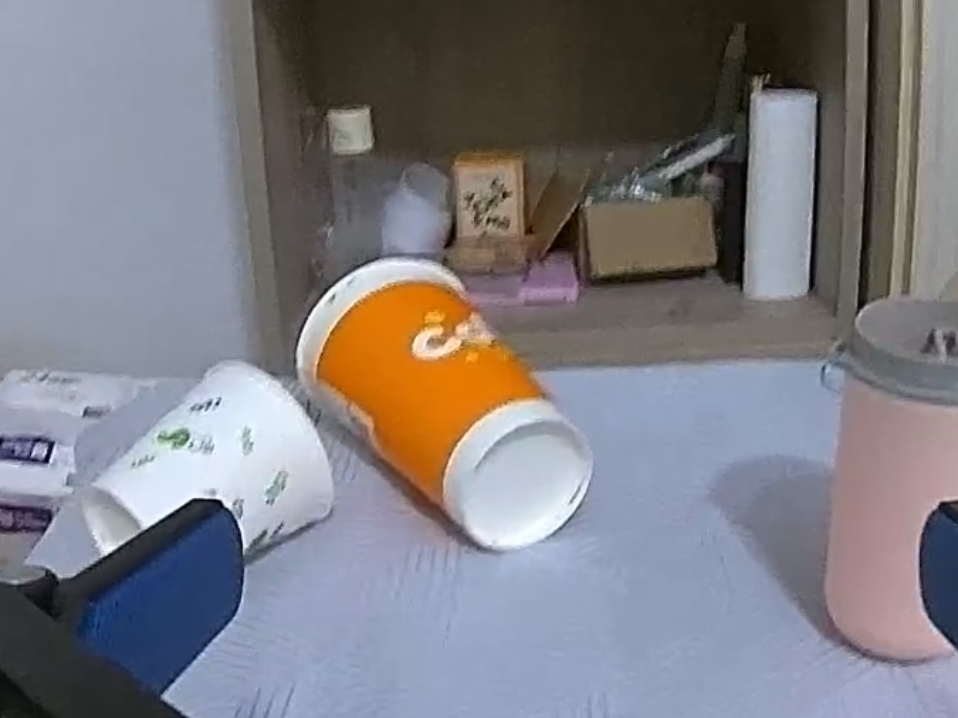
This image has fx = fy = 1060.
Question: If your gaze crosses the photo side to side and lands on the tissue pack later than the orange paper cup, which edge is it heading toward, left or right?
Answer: left

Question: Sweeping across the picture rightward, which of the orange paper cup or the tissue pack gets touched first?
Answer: the tissue pack

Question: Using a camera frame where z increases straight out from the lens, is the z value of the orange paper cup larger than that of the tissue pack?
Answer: no

